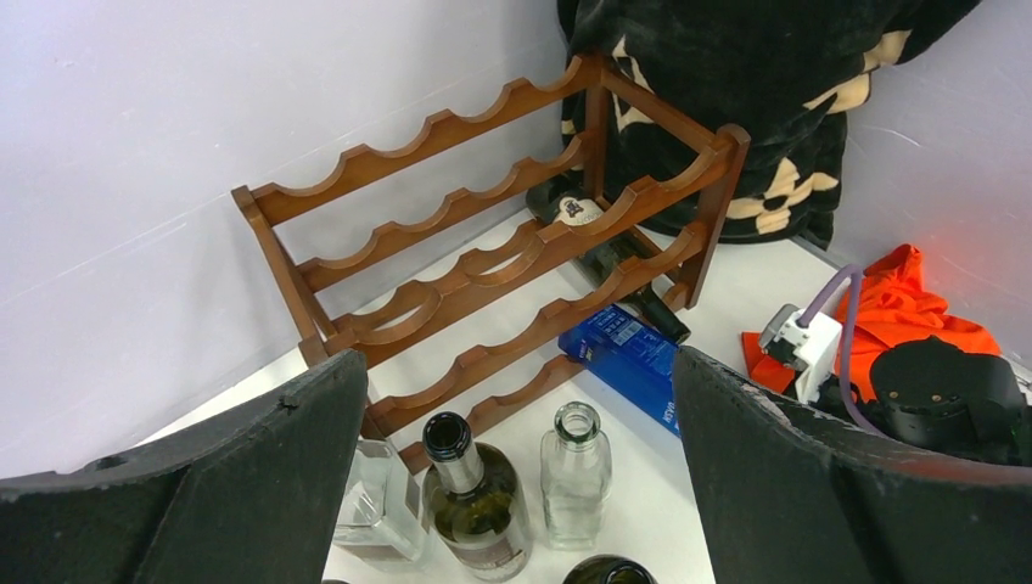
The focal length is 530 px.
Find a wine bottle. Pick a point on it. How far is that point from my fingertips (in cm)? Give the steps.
Where the fingertips would meet: pixel (518, 359), depth ≈ 14.9 cm
Wine bottle: pixel (475, 501), depth ≈ 36.4 cm
Forward = object depth - fingertip depth = 36.4 - 14.9 = 21.5 cm
Right of the fingertips ≈ -3.3 cm
Down from the fingertips ≈ 12.6 cm
Straight-line distance = sqrt(forward^2 + right^2 + down^2) = sqrt(21.5^2 + (-3.3)^2 + 12.6^2) = 25.1 cm
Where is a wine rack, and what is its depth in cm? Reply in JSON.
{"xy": [442, 301], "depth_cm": 40.9}
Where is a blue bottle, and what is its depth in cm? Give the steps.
Position in the image: (621, 349)
Edges: (615, 391), (658, 333)
Size in the image = sqrt((658 - 615)^2 + (391 - 333)^2) = 72 px
True size ≈ 8.1 cm
Depth = focal length * true size / size in the image = 530 * 8.1 / 72 = 59.6 cm
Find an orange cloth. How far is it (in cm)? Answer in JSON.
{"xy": [901, 315], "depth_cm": 58.1}
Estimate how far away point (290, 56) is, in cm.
49.3
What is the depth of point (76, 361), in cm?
53.5
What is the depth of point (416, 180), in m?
0.674
